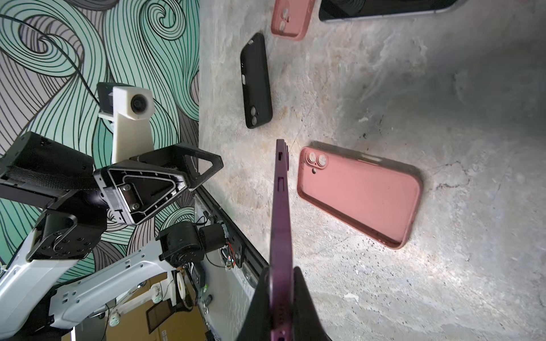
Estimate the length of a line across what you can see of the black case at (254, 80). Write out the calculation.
Physical size ≈ 15.6 cm
Edge pixels: (251, 38), (259, 126)
Size in the image = √((259 - 251)² + (126 - 38)²) = 88 px
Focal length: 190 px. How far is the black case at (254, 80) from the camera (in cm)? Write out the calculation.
Depth = focal length · physical size / size in the image = 190 · 15.6 / 88 = 33.7 cm
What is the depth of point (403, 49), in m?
0.178
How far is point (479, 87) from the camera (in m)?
0.142
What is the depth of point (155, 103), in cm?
60.6
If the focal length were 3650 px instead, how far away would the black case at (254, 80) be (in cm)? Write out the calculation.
Depth = focal length · physical size / size in the image = 3650 · 15.6 / 88 = 647.0 cm
